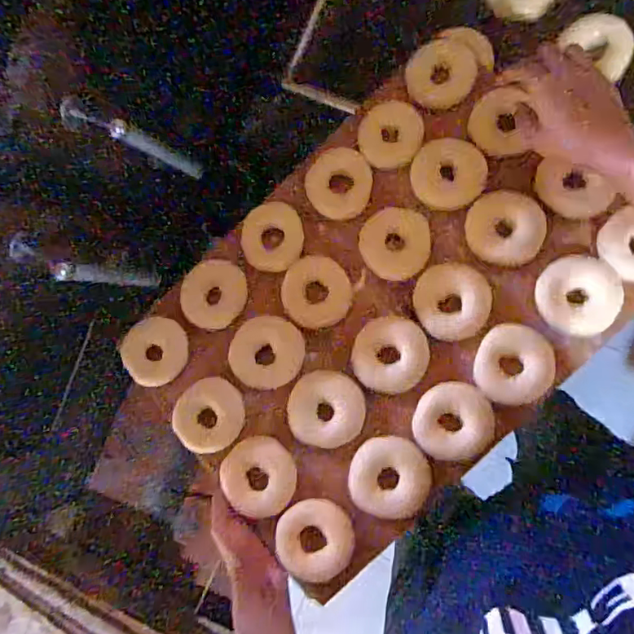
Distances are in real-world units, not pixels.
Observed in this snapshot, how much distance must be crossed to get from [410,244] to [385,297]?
0.245 ft

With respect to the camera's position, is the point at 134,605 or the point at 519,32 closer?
the point at 519,32

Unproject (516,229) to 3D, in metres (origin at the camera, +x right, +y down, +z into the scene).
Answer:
(0.235, -0.103, 0.636)

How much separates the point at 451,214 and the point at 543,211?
10.6 centimetres

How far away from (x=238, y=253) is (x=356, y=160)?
0.649 feet

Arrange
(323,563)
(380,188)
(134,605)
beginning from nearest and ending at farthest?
1. (323,563)
2. (380,188)
3. (134,605)

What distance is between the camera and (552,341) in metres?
0.614

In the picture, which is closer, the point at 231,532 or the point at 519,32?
the point at 231,532

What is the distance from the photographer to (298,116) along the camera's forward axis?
73.2 cm

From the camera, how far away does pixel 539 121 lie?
65.1 centimetres

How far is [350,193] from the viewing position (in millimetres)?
702

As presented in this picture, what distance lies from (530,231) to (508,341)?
0.132m

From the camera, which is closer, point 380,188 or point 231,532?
point 231,532

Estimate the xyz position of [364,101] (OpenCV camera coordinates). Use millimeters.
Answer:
(64, -291, 727)

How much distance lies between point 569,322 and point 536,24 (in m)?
0.430

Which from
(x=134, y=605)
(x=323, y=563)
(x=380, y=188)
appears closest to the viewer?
(x=323, y=563)

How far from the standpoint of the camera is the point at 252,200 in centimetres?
71.3

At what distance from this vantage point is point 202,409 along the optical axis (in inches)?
27.22

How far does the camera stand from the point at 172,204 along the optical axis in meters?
0.695

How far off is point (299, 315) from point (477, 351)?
0.221 m

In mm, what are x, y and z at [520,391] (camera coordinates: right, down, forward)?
(233, 86, 618)

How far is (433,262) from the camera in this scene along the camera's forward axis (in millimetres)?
664

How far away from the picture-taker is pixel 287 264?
0.697 metres
